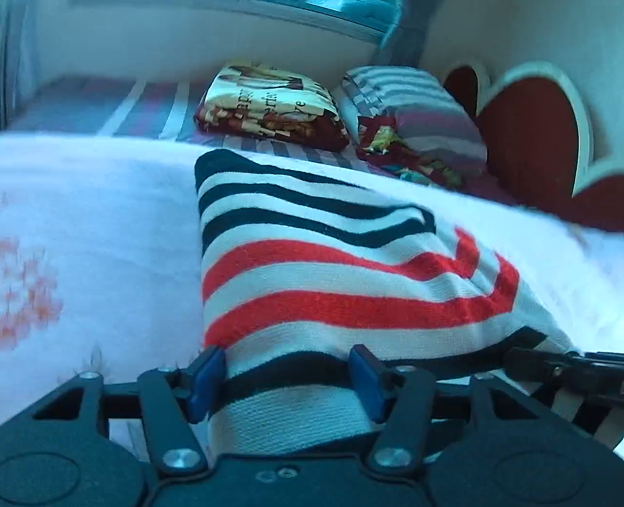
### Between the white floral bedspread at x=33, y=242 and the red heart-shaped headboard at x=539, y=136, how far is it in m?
1.562 m

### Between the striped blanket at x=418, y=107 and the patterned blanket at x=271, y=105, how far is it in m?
0.539 m

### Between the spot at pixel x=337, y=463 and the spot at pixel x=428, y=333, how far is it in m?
0.120 m

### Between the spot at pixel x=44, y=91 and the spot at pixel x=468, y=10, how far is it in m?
2.065 m

